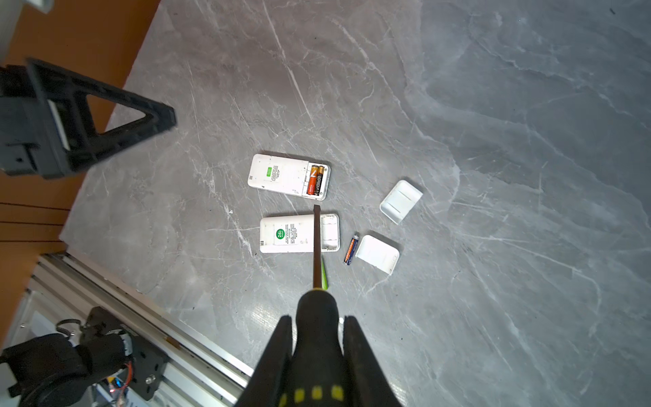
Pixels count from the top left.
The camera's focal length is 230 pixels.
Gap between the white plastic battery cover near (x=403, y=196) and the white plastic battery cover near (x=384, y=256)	0.032 m
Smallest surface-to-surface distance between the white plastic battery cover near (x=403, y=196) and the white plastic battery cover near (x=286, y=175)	0.087 m
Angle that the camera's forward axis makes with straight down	15°
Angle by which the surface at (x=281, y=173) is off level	1°
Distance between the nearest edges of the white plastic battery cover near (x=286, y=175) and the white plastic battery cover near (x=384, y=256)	0.082 m
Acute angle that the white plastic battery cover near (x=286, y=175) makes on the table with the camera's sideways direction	12°
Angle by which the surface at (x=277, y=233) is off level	1°
